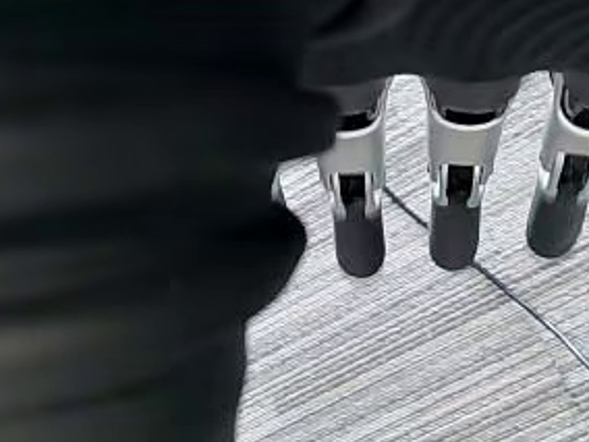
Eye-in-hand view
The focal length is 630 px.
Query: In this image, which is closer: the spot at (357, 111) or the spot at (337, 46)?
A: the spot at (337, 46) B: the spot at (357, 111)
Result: A: the spot at (337, 46)
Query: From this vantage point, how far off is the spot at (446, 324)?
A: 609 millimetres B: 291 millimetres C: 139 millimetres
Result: A: 609 millimetres
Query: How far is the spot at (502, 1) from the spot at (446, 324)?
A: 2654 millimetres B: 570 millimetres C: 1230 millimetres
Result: B: 570 millimetres
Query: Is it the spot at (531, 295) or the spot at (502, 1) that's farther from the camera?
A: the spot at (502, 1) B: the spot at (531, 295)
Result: B: the spot at (531, 295)
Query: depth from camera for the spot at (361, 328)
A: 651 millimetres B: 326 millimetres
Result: A: 651 millimetres
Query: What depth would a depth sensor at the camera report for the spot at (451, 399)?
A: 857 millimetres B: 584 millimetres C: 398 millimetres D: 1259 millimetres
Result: B: 584 millimetres
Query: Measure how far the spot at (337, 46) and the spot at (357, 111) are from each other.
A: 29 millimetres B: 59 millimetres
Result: B: 59 millimetres
